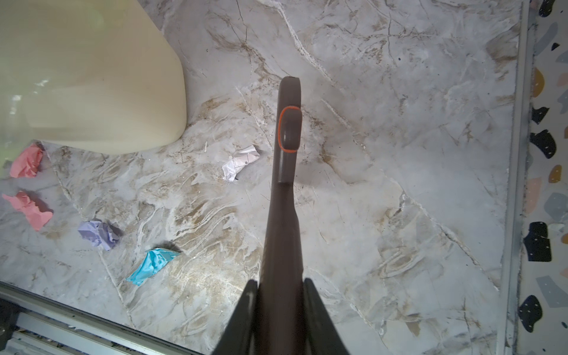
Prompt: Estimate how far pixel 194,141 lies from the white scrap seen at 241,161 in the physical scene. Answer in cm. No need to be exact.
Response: 11 cm

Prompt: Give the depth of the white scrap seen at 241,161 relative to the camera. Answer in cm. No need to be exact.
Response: 32 cm

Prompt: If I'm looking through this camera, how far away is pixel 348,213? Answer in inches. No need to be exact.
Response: 13 in

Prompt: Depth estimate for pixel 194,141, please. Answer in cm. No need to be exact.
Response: 36 cm

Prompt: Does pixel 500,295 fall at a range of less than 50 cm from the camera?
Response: yes

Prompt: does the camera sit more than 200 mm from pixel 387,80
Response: yes

